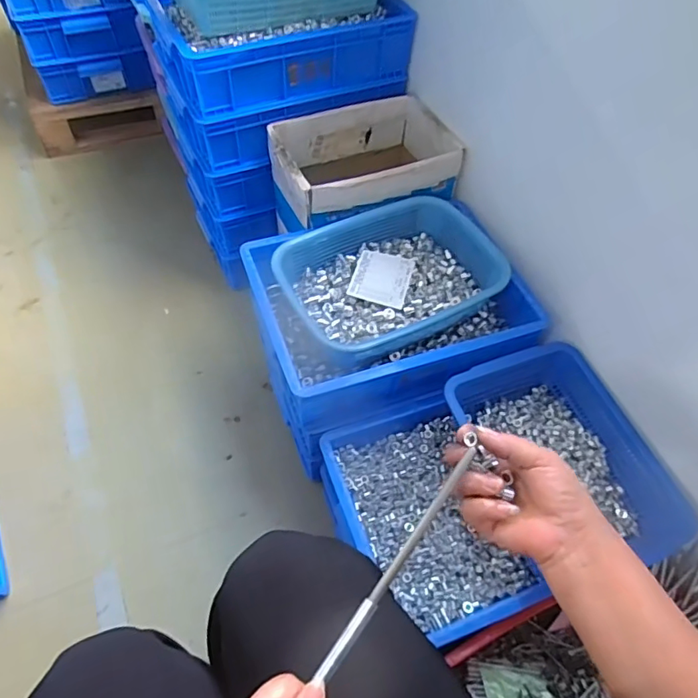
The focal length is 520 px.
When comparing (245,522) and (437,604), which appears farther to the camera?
(245,522)

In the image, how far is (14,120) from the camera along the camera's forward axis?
1.494 m

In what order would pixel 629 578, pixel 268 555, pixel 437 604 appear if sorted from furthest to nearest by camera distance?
pixel 437 604, pixel 268 555, pixel 629 578

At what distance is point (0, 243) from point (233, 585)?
1139mm

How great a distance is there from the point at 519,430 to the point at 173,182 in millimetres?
1150

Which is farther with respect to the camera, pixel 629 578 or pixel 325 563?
pixel 325 563

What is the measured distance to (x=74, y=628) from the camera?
77.2cm

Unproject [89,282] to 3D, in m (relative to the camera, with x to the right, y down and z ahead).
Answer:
(-0.606, -0.154, 1.204)

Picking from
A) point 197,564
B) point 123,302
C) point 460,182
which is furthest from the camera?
point 123,302

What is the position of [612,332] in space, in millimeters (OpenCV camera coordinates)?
(370, -23, 723)

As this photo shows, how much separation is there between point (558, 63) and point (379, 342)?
422 mm

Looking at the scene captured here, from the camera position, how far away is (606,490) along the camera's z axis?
73.7cm

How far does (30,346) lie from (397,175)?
0.811m

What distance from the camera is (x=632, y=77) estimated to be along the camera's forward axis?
56.4 centimetres

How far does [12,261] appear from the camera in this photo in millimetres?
1192

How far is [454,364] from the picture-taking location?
0.823 m

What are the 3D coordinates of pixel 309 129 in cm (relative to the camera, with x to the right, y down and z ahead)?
(-7.2, -40.3, 94.4)

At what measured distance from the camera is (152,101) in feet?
4.910

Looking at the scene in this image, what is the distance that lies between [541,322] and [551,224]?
0.471 ft

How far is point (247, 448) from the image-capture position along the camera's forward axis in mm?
972

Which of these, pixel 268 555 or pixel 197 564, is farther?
pixel 197 564

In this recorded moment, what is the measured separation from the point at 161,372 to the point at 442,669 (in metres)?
0.773

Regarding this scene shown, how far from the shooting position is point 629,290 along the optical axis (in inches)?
26.51
